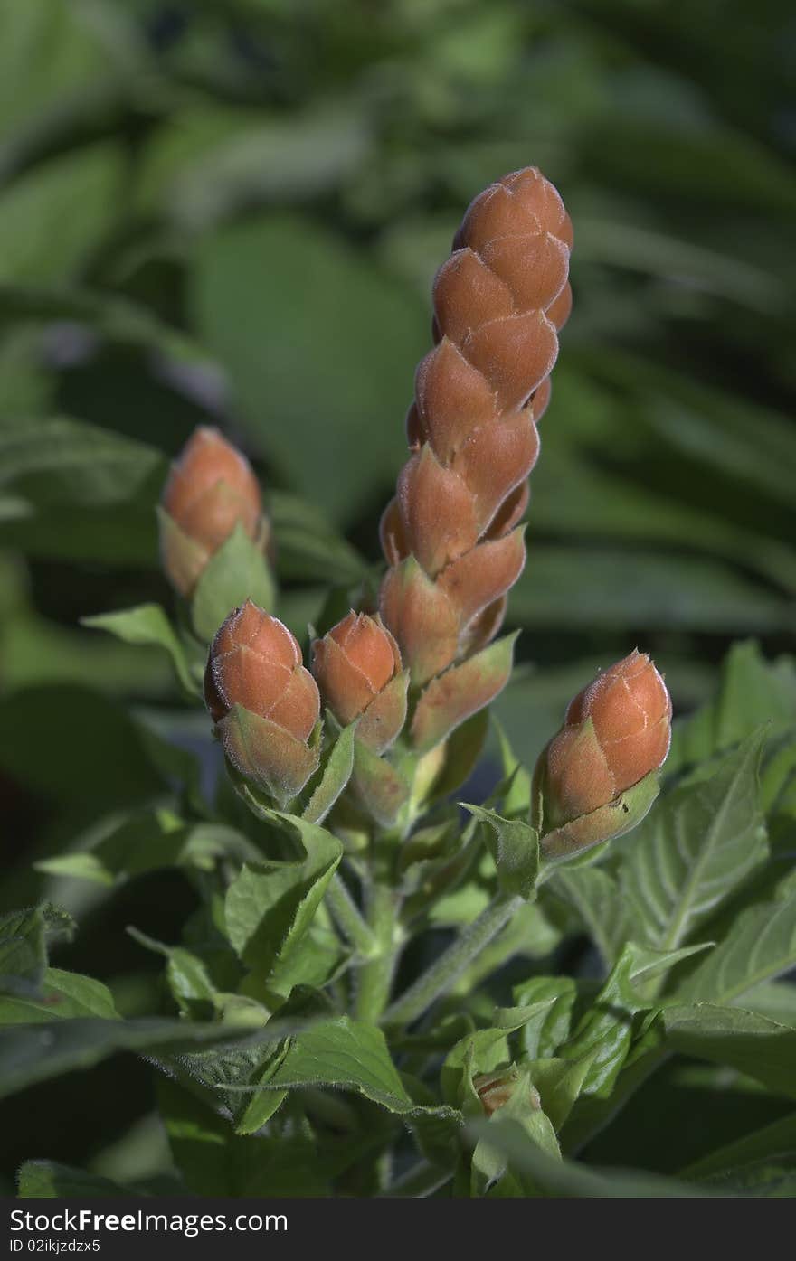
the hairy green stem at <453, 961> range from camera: 16 in
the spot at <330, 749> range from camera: 15 in
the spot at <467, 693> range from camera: 15 in
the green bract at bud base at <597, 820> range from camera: 14 in
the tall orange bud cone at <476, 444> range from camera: 15 in
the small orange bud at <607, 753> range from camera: 14 in
